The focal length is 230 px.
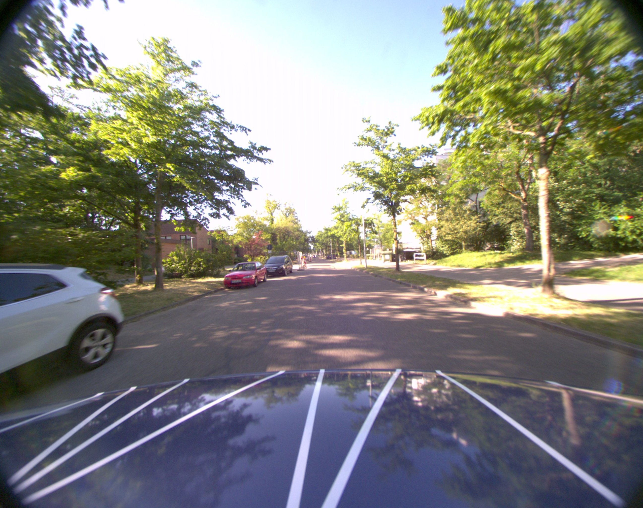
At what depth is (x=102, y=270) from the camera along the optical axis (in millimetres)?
9665

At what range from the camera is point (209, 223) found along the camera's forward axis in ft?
52.7

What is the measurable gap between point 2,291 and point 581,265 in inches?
764

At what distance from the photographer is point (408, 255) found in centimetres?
2673

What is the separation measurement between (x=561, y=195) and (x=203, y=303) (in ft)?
74.1

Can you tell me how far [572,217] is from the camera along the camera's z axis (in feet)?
50.0

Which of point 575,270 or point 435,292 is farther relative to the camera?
point 575,270

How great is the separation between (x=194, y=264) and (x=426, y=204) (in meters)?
25.1

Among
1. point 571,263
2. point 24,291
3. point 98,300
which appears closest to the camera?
point 24,291

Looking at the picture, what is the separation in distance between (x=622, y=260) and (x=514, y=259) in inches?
175

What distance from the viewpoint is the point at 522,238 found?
19003 millimetres

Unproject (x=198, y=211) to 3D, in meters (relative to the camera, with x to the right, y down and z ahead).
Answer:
(-8.52, -3.05, 15.45)

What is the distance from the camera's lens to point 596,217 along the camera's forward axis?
506 inches

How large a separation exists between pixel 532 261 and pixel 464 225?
6.25 metres

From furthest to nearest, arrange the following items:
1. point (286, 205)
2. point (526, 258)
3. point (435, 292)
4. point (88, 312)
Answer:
point (286, 205)
point (526, 258)
point (435, 292)
point (88, 312)

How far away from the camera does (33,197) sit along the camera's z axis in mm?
7833

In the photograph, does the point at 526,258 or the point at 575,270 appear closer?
the point at 575,270

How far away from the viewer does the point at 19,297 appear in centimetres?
279

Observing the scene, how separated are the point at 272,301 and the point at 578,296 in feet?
32.0

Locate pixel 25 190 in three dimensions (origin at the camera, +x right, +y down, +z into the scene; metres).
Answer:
(-9.94, -2.21, 7.55)

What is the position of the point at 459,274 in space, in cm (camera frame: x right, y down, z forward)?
(825, 106, 1364)

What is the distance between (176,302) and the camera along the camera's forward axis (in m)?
8.91
